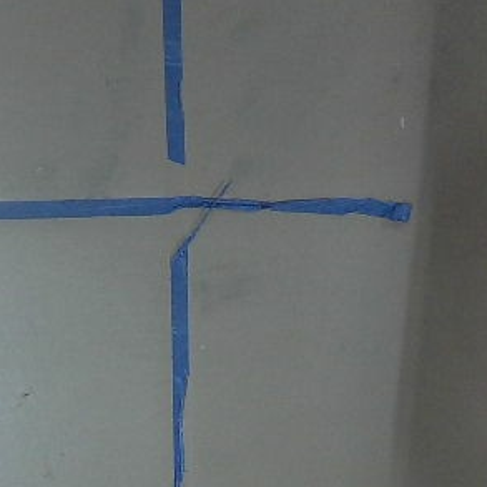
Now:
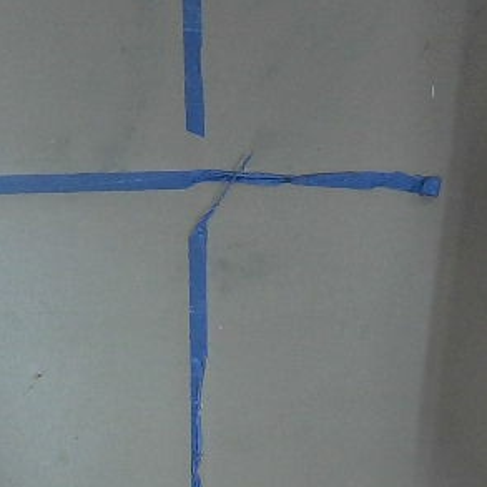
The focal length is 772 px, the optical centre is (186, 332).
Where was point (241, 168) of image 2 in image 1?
[220, 195]
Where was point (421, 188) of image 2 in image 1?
[392, 214]
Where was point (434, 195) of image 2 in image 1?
[405, 220]
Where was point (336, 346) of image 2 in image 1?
[313, 365]
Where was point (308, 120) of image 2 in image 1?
[284, 149]
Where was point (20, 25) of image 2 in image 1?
[8, 59]
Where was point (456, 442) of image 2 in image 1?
[429, 457]
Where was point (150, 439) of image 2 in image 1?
[134, 456]
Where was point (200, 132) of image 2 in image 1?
[180, 160]
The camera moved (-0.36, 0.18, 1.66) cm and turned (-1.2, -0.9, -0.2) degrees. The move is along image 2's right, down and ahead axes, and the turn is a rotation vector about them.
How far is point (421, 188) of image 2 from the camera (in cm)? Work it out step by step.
Match in image 1: (392, 214)
Lens distortion: small
Without the rotation = (392, 214) rotated by (1.2, 0.9, 0.2) degrees = (406, 198)
Parallax in x = 406 - 421 = -15 px
Pixels from centre = 406 - 186 = 220 px
Depth = (focal length * move right - pixels from centre * move ahead) / parallax = (772 * (-0.36) - 220 * 1.66) / (-15) = (-277.92 - 365.2) / (-15) = -643.12 / (-15) = 42.9 cm
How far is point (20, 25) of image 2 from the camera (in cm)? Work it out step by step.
Match in image 1: (8, 59)
Lens distortion: small
Without the rotation = (8, 59) rotated by (1.2, 0.9, 0.2) degrees = (20, 41)
Parallax in y = 41 - 25 = 16 px
Pixels from centre = 41 - 332 = -291 px
Depth = (focal length * move down - pixels from centre * move ahead) / parallax = (772 * 0.18 - (-291) * 1.66) / 16 = (138.96 - (-483.06)) / 16 = 622.02 / 16 = 38.9 cm
